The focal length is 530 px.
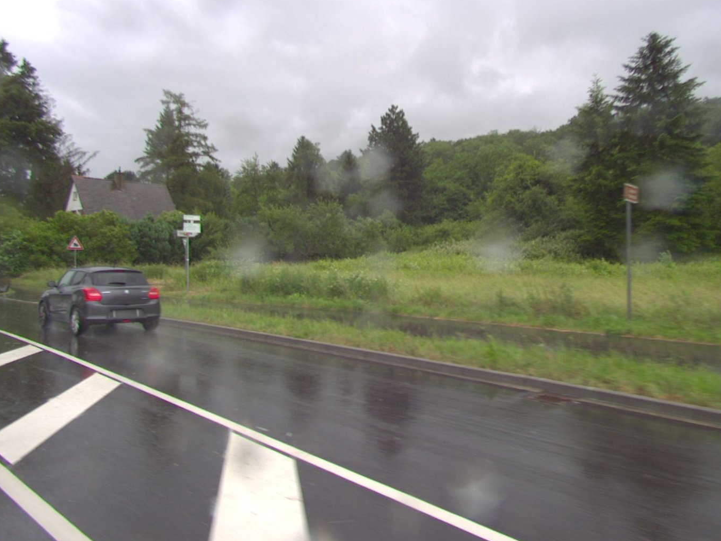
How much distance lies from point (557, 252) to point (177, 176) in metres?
43.6

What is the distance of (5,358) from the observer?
894 centimetres

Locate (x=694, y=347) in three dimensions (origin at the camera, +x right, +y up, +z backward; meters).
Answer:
(5.97, -1.33, -9.34)

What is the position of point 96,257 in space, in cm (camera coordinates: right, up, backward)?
(-1899, 97, -3899)

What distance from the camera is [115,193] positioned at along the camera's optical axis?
4943 centimetres

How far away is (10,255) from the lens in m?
36.8

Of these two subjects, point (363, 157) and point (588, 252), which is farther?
point (363, 157)

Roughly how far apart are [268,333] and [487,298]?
6816mm

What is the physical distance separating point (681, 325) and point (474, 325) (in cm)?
431

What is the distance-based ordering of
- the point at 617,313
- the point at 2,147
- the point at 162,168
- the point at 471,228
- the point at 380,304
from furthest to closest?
the point at 471,228, the point at 162,168, the point at 2,147, the point at 380,304, the point at 617,313

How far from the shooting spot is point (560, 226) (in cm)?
4643

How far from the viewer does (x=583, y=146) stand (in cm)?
4063

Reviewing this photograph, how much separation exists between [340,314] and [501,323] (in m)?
5.55

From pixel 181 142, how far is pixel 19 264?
1299 inches

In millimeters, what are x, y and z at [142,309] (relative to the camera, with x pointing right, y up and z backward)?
(-4367, -748, -10870)

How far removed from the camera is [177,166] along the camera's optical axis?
63.4 m

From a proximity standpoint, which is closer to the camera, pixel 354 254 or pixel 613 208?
pixel 613 208

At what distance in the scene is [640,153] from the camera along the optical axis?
38872 millimetres

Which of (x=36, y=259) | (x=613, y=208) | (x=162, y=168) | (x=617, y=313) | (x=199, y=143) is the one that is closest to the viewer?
(x=617, y=313)

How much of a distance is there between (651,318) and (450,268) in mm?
25591

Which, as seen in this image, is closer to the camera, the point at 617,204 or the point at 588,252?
the point at 617,204

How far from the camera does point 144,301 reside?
11.1 metres

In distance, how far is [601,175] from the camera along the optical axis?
39855mm
